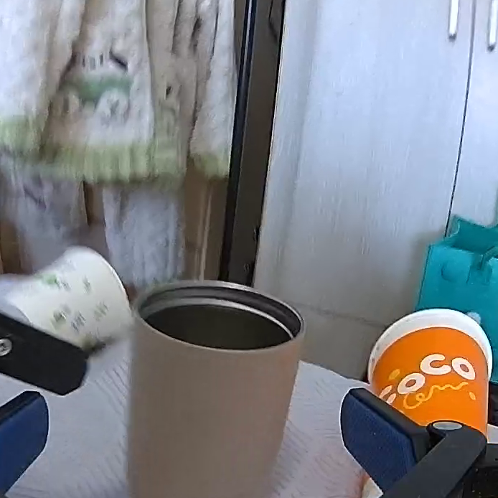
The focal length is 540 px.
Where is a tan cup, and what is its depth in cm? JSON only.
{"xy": [180, 368], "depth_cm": 20.9}
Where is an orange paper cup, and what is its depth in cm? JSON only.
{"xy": [431, 365], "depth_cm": 27.4}
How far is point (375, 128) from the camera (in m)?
0.904
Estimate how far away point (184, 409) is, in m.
0.215
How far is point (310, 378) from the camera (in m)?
0.395
